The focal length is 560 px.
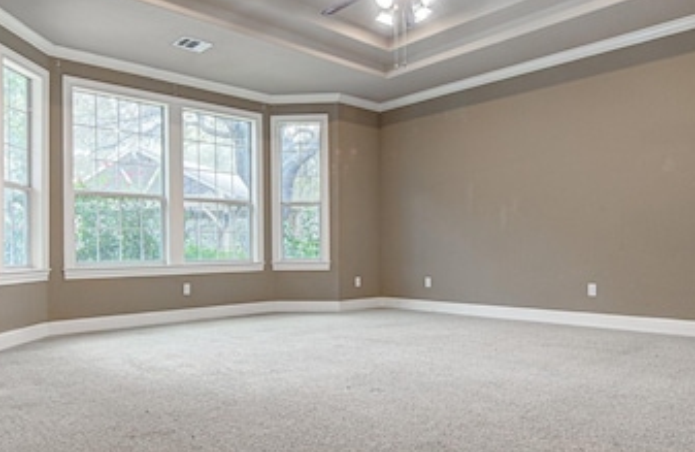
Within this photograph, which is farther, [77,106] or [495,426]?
[77,106]

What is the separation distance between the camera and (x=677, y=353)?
426 centimetres

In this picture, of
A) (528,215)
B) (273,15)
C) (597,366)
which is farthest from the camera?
(528,215)

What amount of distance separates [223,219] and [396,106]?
2762mm

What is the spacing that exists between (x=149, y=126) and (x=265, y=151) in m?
1.51

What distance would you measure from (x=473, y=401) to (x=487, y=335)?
2303 millimetres

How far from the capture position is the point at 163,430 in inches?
91.9

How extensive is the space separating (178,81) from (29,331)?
301cm

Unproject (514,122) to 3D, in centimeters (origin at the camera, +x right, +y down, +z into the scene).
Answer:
(179, -111, 641)

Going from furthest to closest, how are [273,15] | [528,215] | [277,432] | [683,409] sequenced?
[528,215] → [273,15] → [683,409] → [277,432]

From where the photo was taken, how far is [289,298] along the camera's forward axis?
6983 millimetres

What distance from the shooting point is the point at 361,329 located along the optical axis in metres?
5.46

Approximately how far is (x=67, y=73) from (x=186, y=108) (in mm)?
1314

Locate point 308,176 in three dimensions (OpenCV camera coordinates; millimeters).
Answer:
(-523, -614, 7110)

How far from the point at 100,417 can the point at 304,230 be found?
15.4ft

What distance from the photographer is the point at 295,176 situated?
7.08 meters

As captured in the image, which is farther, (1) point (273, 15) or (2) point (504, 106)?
(2) point (504, 106)

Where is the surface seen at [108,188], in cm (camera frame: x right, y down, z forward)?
(-241, -37, 545)

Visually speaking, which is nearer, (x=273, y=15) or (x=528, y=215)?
(x=273, y=15)

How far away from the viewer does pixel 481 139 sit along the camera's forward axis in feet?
21.9

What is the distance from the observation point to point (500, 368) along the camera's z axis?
3.70m

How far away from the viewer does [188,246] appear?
20.2ft

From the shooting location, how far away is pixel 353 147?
7353mm
